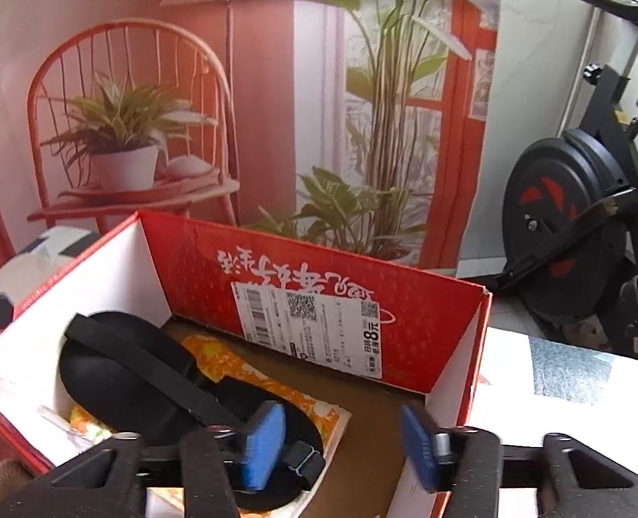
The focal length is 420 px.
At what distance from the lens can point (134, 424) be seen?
0.923 feet

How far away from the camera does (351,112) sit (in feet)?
2.503

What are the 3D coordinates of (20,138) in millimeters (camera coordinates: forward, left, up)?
(667, 593, 259)

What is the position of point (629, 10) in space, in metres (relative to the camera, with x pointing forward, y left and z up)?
(0.413, -0.436, 0.384)

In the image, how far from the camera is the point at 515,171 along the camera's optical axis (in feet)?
3.575

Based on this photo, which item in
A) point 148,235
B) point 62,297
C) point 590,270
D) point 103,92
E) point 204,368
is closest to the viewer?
point 62,297

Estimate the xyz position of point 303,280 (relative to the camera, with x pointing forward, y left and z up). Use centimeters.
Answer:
(32.3, 1.2, -1.6)

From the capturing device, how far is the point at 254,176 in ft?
2.687

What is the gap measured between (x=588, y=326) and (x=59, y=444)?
1101mm

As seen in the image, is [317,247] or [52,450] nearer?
[52,450]

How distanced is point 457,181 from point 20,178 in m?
0.924

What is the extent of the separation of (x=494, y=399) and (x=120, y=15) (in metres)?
0.791

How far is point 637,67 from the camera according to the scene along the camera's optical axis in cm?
83.1

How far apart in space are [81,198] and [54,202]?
0.223 feet

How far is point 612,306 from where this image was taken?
798 millimetres

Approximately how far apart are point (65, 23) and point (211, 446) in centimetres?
80.5

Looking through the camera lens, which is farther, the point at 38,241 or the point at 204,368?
the point at 38,241

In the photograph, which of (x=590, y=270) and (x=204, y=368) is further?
(x=590, y=270)

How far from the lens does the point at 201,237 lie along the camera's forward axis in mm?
348

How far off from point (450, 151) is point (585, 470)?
0.829 m

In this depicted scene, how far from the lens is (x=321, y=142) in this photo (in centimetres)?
79.1

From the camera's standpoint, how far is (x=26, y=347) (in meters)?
0.261

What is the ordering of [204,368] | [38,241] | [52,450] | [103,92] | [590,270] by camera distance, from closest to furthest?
[52,450]
[204,368]
[38,241]
[103,92]
[590,270]
